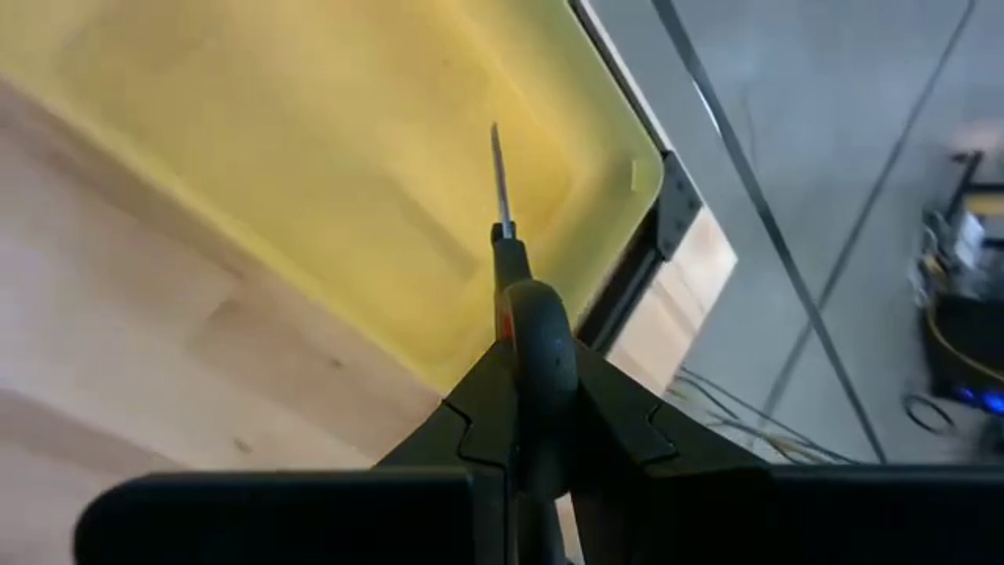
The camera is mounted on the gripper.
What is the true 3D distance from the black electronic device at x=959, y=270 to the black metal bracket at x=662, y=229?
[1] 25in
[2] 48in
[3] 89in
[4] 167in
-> [4] 167in
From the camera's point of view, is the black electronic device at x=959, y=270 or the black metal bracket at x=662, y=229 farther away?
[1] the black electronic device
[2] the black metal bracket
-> [1] the black electronic device
